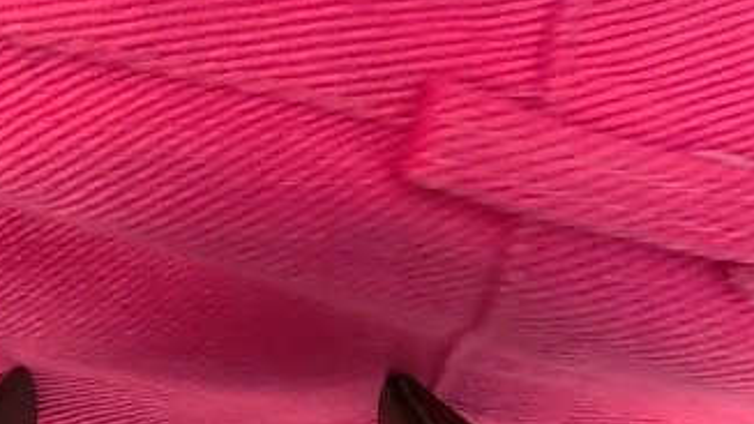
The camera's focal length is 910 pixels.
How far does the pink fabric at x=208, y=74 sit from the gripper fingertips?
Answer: It measures 6.1cm.
